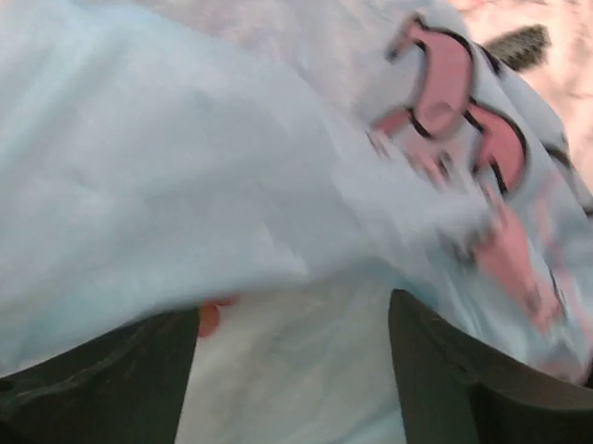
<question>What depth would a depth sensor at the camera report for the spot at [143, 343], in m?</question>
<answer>About 0.101 m</answer>
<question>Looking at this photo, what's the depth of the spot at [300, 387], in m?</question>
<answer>About 0.238 m</answer>
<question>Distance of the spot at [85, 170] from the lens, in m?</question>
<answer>About 0.157 m</answer>
